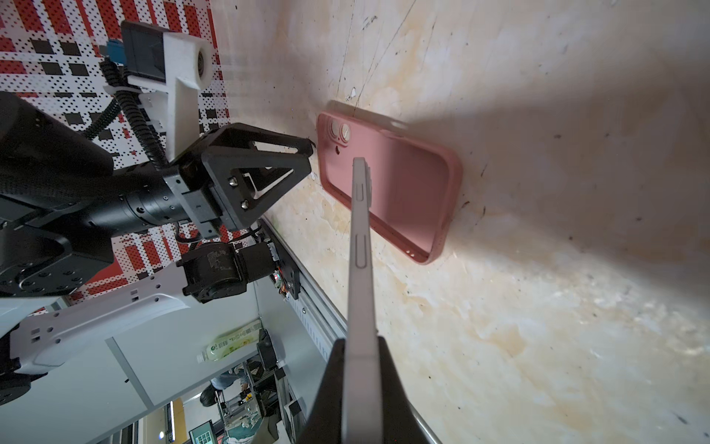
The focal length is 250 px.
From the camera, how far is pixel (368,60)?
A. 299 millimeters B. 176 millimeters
B
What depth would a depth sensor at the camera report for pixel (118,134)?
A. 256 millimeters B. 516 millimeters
B
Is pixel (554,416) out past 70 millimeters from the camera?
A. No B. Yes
B
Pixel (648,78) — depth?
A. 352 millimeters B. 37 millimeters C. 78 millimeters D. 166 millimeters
C
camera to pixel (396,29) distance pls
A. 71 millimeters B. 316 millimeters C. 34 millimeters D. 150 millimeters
D
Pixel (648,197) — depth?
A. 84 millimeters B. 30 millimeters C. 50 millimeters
A
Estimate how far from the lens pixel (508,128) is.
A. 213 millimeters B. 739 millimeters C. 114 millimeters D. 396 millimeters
C
